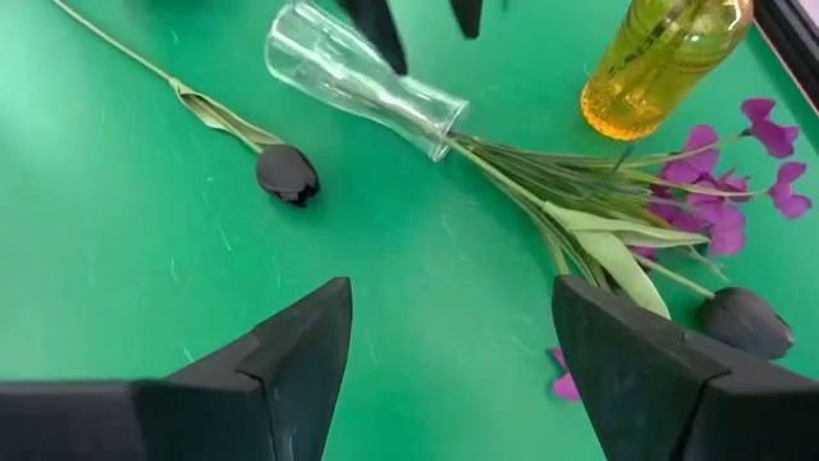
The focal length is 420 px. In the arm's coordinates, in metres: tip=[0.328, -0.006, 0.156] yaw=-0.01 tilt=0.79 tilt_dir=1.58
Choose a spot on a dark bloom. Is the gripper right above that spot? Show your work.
Dark bloom: at (284, 173)
Where the gripper would land: (427, 367)
Gap right in the picture ≈ -0.092 m
Gap up in the picture ≈ 0.114 m
Picture right, in the arm's axes = (cos(yaw), sin(yaw)) = (cos(-0.01), sin(-0.01)) = (1.000, -0.010)
Picture up, in the arm's axes = (-sin(yaw), cos(yaw)) = (0.010, 1.000)
Move = gap right * picture right + gap up * picture up = -0.092 * (1.000, -0.010) + 0.114 * (0.010, 1.000) = (-0.091, 0.115) m
Goal = tip + move = (0.328, -0.006) + (-0.091, 0.115) = (0.237, 0.109) m
Length of the move = sqrt((-0.091)^2 + 0.115^2) = 0.147 m
Lined up (within 0.02 m)? 0.147 >= 0.02, so no
